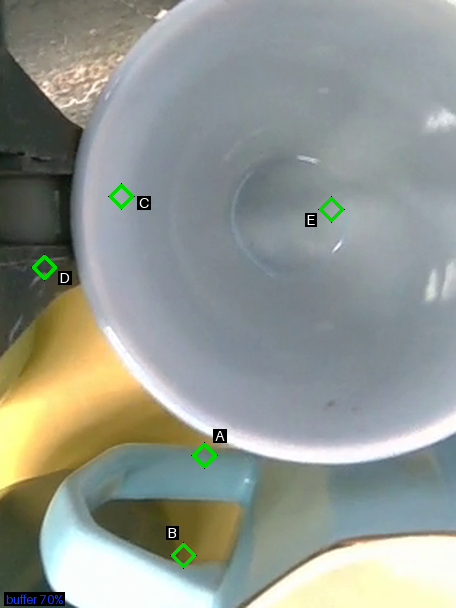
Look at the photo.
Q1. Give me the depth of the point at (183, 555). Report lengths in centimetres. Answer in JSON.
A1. {"value_cm": 22.0}

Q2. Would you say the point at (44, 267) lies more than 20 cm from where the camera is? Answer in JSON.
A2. {"value": false}

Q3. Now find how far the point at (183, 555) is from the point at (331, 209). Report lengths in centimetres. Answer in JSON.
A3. {"value_cm": 13.5}

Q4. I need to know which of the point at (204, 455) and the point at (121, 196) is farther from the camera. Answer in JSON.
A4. {"value": "point at (204, 455)"}

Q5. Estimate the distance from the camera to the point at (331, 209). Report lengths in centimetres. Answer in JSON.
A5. {"value_cm": 14.4}

